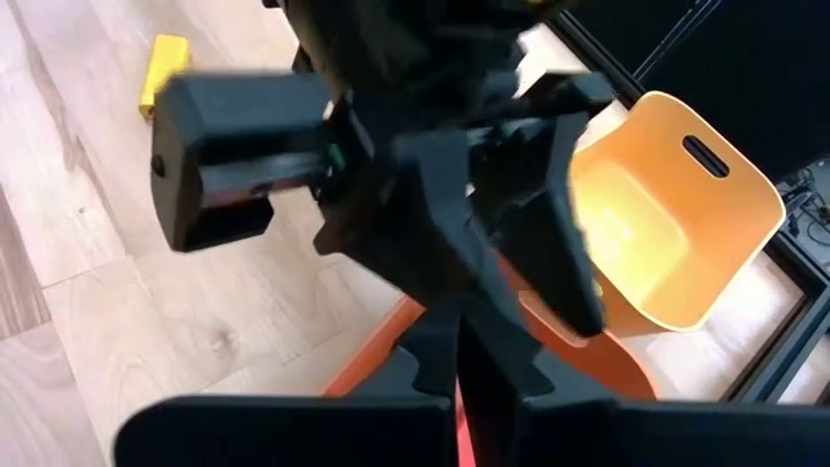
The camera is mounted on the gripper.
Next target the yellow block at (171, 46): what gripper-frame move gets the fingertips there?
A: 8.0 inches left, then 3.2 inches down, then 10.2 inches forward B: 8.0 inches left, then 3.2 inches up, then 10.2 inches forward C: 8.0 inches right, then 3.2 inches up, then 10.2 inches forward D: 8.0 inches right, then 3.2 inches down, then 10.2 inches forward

B

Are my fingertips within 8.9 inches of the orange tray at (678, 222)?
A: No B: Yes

A

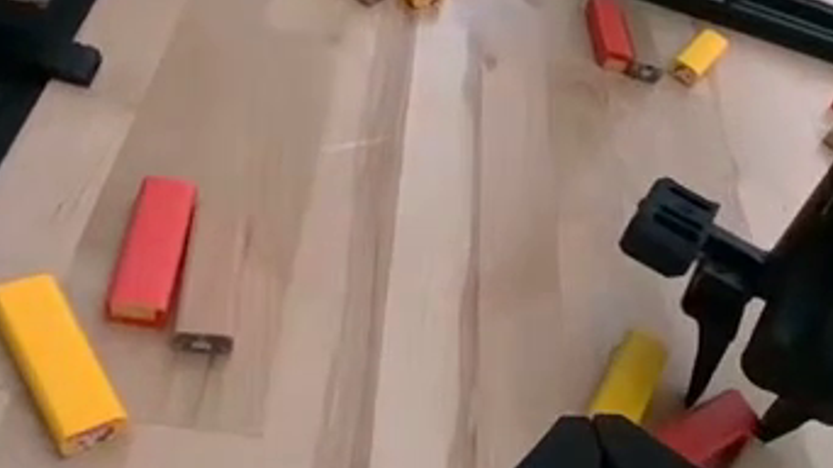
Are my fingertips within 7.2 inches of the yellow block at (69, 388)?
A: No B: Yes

A

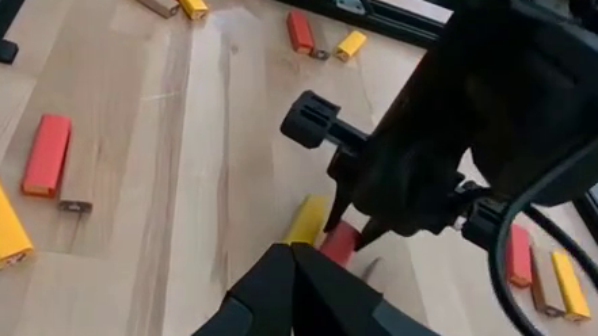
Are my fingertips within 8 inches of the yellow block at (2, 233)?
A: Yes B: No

B

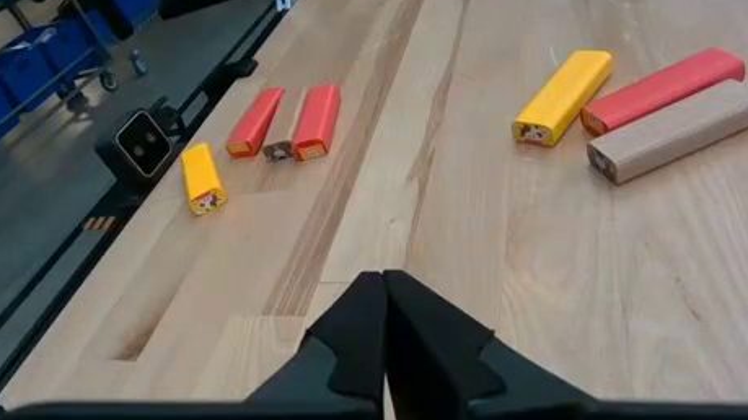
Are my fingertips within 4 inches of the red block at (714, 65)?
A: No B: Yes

A

